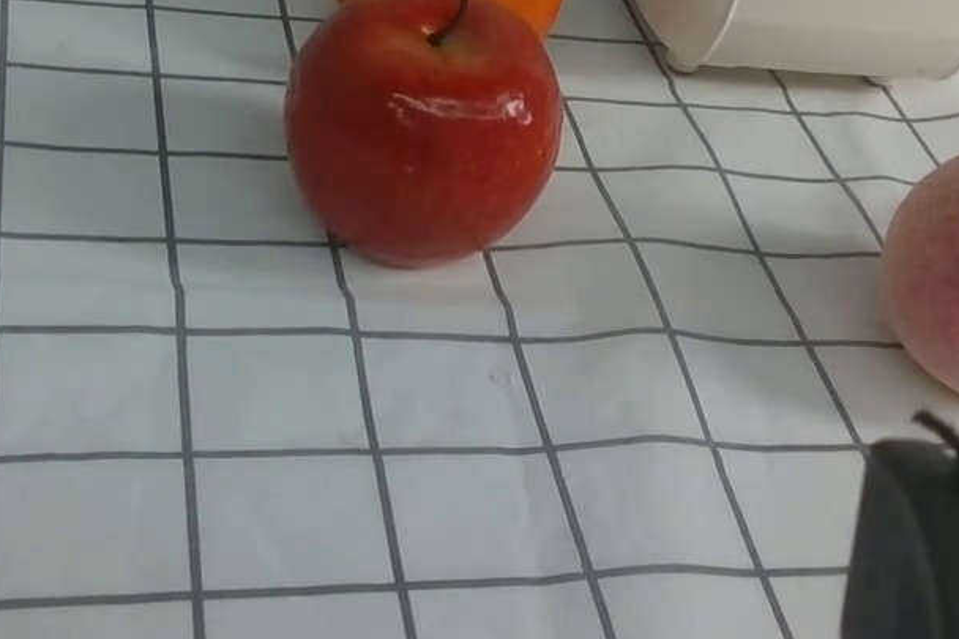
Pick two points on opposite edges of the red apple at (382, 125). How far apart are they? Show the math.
Real size ≈ 7.6 cm
Edge pixels: (284, 125), (560, 125)
Size in the image = 560 - 284 = 276 px
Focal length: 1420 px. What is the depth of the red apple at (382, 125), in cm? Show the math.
Depth = focal length × real size / size in the image = 1420 × 7.6 / 276 = 39.1 cm
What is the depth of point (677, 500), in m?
0.366
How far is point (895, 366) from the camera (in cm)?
43.1
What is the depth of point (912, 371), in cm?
43.0
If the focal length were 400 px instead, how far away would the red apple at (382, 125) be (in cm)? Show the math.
Depth = focal length × real size / size in the image = 400 × 7.6 / 276 = 11.0 cm
